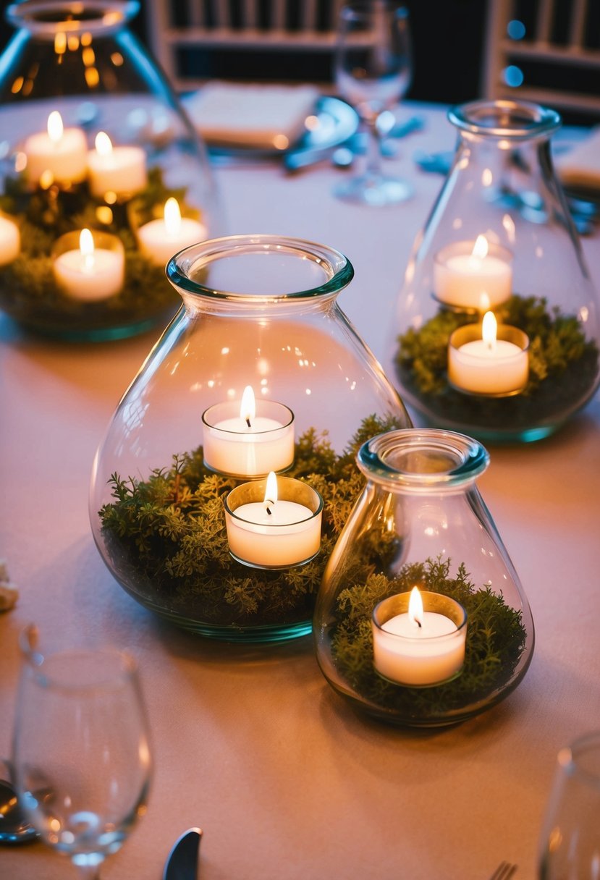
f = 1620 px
- Quick one: depth of the clear glass terrarium near (239, 439) in metres? Answer in JSON.
- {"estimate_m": 0.701}
- In this picture, how far from the camera is the tea light candle near (273, 522) in metres? Answer in JSON.
- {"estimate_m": 0.672}
- Need depth of the glass vase rim near (257, 245) from the camera. (Unit: metres) Answer in JSON.
- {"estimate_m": 0.734}
- What's the distance to the folded napkin near (251, 114) from the camera position in metres? Answer in JSON.
- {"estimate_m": 1.219}
- Distance between the clear glass terrarium near (239, 439) and the folded napkin near (251, 114) please
(Unit: metres) Answer in JSON.
- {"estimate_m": 0.573}
